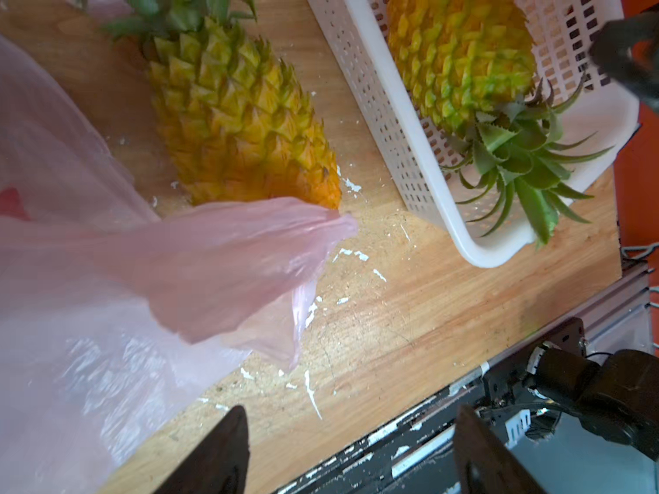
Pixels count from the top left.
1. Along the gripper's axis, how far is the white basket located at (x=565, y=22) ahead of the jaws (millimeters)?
304 mm
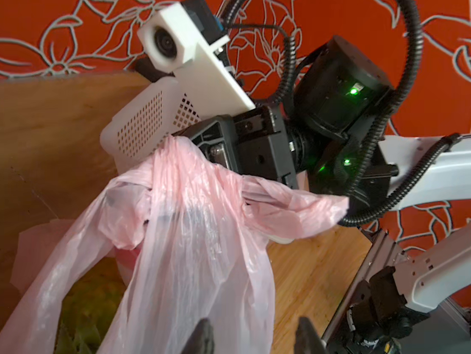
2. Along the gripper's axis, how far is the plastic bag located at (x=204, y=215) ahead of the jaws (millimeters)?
67 mm
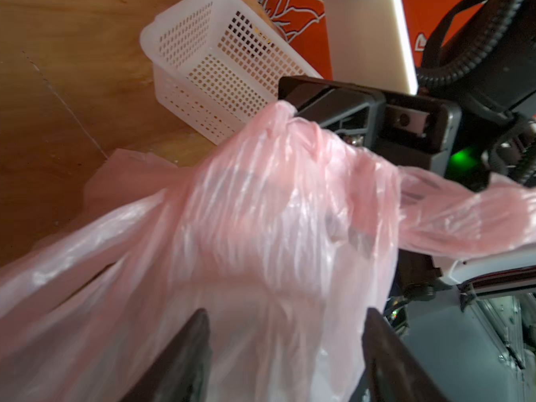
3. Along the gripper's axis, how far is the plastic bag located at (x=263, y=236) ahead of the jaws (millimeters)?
12 mm
